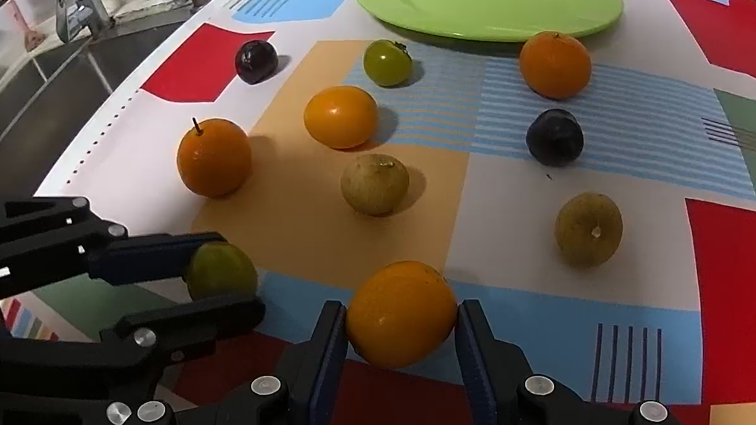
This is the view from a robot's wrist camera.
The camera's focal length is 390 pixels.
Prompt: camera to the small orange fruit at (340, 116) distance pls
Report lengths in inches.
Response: 7 in.

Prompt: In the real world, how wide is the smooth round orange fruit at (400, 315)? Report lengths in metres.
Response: 0.03 m.

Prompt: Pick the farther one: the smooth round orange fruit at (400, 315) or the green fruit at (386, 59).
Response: The green fruit.

